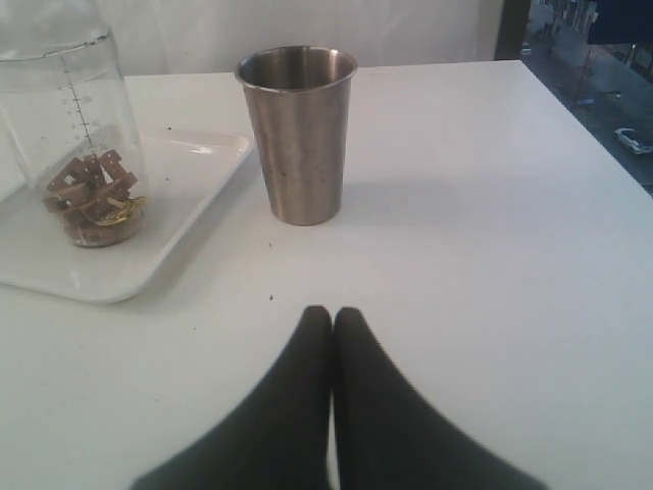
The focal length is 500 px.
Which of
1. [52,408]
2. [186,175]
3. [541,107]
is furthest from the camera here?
[541,107]

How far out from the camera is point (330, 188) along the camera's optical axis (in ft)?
1.303

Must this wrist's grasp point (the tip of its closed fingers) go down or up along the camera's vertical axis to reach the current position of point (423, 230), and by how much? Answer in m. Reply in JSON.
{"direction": "up", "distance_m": 0.029}

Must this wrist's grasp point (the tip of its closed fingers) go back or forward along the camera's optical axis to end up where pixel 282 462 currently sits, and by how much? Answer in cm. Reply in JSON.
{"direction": "back", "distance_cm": 6.0}

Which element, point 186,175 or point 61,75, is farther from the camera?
point 186,175

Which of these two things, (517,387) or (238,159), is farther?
(238,159)

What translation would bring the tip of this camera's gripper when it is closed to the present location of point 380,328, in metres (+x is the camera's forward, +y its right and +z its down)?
(0.203, 0.034, 0.033)

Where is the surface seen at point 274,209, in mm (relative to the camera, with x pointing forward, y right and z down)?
(418, -42, -12)

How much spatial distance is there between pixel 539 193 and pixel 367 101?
0.257m

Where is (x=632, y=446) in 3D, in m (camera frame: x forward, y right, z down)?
(0.254, 0.154, 0.112)

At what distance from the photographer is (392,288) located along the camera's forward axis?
352 mm

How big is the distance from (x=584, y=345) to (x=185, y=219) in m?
0.309

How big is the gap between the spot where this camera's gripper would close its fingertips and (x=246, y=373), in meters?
0.192

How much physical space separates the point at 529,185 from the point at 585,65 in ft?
7.734

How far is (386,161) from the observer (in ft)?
1.636

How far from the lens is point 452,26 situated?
2.299ft

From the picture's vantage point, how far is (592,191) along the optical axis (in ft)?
1.454

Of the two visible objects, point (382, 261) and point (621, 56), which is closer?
point (382, 261)

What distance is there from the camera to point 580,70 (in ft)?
8.104

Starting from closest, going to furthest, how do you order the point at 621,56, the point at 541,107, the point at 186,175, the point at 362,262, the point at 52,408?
1. the point at 52,408
2. the point at 362,262
3. the point at 186,175
4. the point at 541,107
5. the point at 621,56

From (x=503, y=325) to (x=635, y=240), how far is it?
0.484ft

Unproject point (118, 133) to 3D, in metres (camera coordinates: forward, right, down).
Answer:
(0.365, -0.149, -0.065)

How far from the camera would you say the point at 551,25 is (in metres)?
2.600

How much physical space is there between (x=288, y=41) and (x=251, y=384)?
54.5 centimetres

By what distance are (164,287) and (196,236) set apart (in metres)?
0.061

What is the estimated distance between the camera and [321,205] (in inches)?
15.85

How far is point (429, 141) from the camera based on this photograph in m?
0.532
